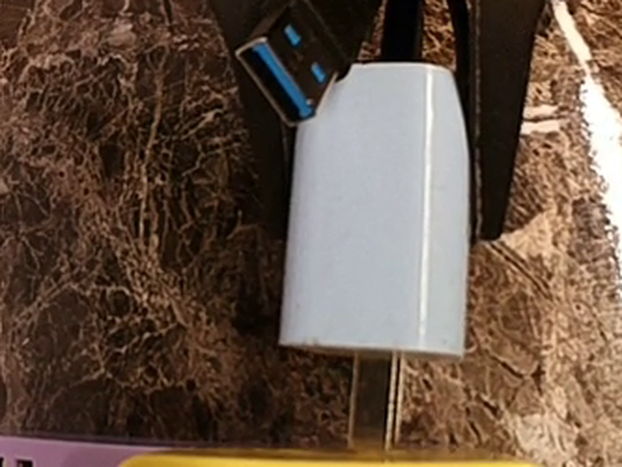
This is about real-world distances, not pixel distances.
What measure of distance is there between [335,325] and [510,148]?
38mm

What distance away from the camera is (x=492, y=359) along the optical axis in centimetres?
16.1

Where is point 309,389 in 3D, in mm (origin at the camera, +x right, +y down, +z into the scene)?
(0, 41, 167)

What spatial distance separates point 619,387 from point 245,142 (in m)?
0.13

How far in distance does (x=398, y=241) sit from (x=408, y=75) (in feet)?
0.08

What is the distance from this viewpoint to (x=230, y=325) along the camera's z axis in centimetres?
17.6

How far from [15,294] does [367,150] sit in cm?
14.8

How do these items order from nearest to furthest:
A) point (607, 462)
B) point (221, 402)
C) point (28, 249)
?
point (607, 462), point (221, 402), point (28, 249)

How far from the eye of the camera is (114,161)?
197mm

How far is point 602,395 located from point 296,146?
4.45 inches

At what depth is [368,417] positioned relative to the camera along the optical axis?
0.09 meters

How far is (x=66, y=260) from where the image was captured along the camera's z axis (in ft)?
0.63

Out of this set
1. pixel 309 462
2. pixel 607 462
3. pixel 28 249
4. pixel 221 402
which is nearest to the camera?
pixel 309 462

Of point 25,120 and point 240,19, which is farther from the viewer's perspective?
point 25,120

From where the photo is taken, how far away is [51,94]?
211mm

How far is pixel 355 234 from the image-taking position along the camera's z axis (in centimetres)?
8.7

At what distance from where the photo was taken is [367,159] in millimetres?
89

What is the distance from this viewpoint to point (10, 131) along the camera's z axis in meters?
0.21

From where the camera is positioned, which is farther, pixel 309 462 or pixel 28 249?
pixel 28 249

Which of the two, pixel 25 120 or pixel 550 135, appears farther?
pixel 25 120

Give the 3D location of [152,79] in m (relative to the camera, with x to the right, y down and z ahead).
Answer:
(-0.052, -0.051, 0.204)

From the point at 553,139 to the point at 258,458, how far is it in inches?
5.35

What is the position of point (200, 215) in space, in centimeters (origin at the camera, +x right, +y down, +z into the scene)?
(-3.2, -0.5, 18.7)
